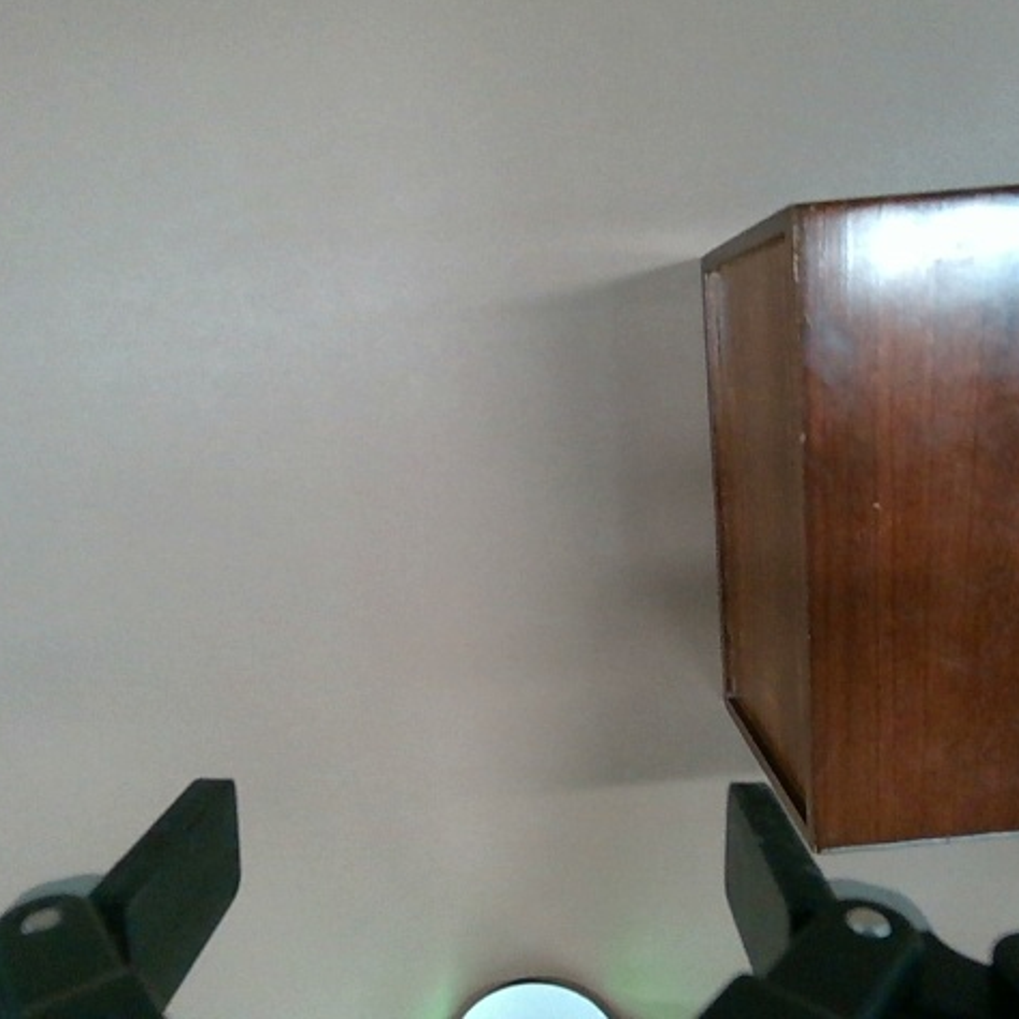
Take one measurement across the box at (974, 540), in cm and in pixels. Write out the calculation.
Real span ~ 33.9 cm
Opposite edges: (956, 192), (990, 831)
Span in the image = sqrt((990 - 956)**2 + (831 - 192)**2) = 640 px
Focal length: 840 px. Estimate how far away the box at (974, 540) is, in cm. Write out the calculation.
Depth = focal length * real span / span in the image = 840 * 33.9 / 640 = 44.5 cm
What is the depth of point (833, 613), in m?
0.434
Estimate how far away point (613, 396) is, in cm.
62.0
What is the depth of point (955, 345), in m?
0.411
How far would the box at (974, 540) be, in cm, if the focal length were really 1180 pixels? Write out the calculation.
Depth = focal length * real span / span in the image = 1180 * 33.9 / 640 = 62.5 cm
